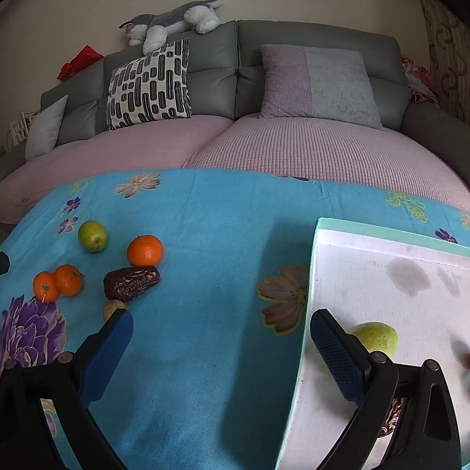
### Grasp planning: width of the dark wrinkled date at (123, 284) (millimeters)?
28 millimetres

### Identify whichever of the green fruit at (93, 237) and the dark wrinkled date at (123, 284) lies farther from the camera.
The green fruit

### Distance of the green fruit at (93, 237) relative to the dark wrinkled date at (123, 284) (millimeters)?
96 millimetres

